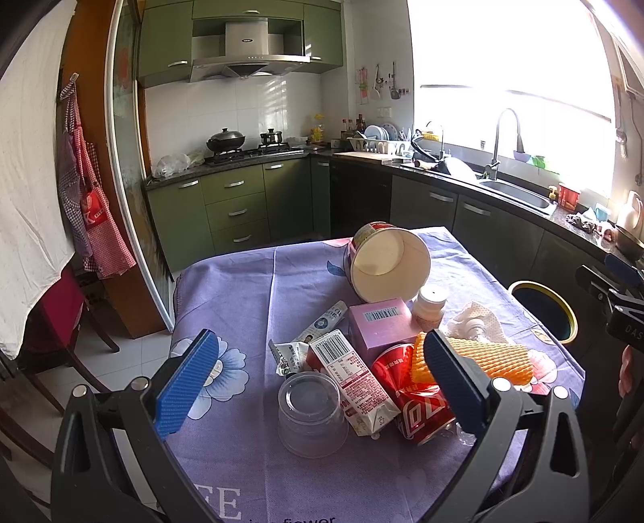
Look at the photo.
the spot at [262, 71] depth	5.4 feet
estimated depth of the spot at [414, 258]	1.3 feet
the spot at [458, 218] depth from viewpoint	3.1 feet
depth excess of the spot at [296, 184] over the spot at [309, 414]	5.7 feet
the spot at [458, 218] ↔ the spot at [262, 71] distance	6.6 feet
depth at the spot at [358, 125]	6.1 feet
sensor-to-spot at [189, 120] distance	5.4 feet
